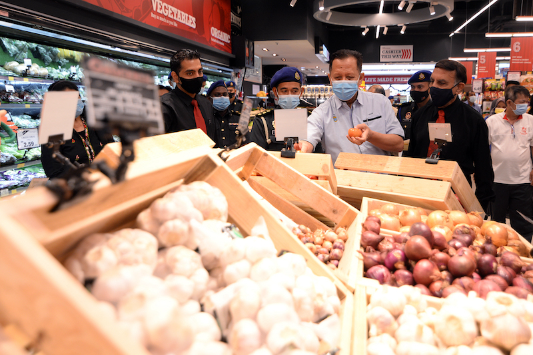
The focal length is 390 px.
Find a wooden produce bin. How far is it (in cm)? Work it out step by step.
Location: (415, 172)
Opposite edges: (339, 154), (472, 190)
Size in the image = sqrt((472 - 339)^2 + (190 - 154)^2) = 138 px
True size ≈ 54.6 cm
Depth = focal length * true size / size in the image = 390 * 54.6 / 138 = 154.3 cm
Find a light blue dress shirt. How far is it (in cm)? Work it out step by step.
Location: (348, 118)
Opposite edges: (308, 131), (394, 115)
Size in the image = sqrt((394 - 308)^2 + (131 - 115)^2) = 87 px
True size ≈ 44.3 cm
Depth = focal length * true size / size in the image = 390 * 44.3 / 87 = 198.6 cm
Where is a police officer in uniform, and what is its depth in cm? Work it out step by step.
Location: (285, 100)
Opposite edges: (261, 146), (294, 68)
Size in the image = sqrt((294 - 261)^2 + (146 - 68)^2) = 85 px
True size ≈ 45.5 cm
Depth = focal length * true size / size in the image = 390 * 45.5 / 85 = 208.8 cm
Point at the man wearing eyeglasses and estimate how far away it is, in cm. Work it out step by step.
Location: (461, 128)
Opposite edges: (436, 64), (486, 210)
Size in the image = sqrt((486 - 436)^2 + (210 - 64)^2) = 154 px
True size ≈ 75.9 cm
Depth = focal length * true size / size in the image = 390 * 75.9 / 154 = 192.2 cm
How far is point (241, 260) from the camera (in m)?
0.81
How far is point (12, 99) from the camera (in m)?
2.26
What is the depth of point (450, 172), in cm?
143.1
